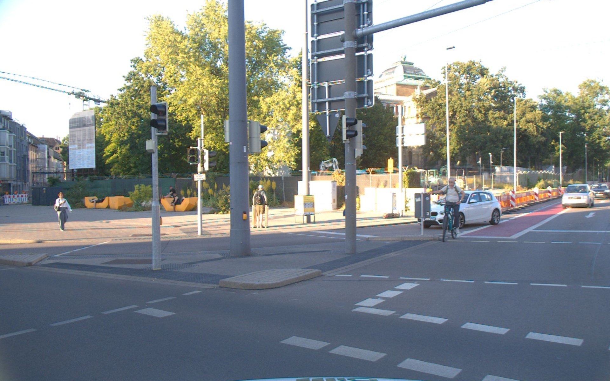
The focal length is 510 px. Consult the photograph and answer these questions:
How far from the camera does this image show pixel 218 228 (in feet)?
75.6

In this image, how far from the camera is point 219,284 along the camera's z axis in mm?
8559

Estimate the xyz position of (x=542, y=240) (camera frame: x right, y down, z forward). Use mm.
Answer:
(6491, 1409, 14308)

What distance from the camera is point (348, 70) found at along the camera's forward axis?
41.1 feet

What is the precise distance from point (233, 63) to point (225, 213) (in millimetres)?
21481

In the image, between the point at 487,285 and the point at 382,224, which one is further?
the point at 382,224

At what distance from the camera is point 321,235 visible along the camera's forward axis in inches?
713

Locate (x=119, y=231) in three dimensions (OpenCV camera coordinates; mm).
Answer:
(-8528, 1882, 23031)

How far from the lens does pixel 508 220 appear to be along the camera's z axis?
75.9 ft

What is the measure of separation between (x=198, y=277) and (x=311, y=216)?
19106mm

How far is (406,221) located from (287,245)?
10.8 meters

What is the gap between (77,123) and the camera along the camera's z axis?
57.5 m

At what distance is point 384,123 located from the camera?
2934 inches

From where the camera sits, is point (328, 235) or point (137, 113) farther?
point (137, 113)

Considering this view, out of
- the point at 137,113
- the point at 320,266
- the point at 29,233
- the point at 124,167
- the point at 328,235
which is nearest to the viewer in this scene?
the point at 320,266

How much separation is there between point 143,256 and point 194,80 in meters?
41.1

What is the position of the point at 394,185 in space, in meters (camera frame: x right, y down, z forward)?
(5.36, -0.10, 32.55)

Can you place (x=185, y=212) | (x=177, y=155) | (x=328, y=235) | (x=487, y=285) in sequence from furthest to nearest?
(x=177, y=155) → (x=185, y=212) → (x=328, y=235) → (x=487, y=285)

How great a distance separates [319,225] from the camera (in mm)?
23118

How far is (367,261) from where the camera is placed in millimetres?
10986

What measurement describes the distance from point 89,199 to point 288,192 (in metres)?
18.2

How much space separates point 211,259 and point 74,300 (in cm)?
485

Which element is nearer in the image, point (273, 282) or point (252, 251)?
point (273, 282)
